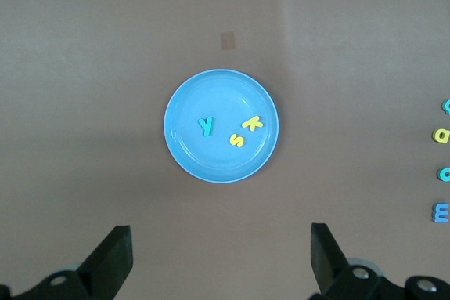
<question>Do you have the blue plate in sight? Answer yes or no.</question>
<answer>Yes.</answer>
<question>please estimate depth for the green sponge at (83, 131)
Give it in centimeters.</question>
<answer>This image doesn't seem to have a green sponge in it.</answer>
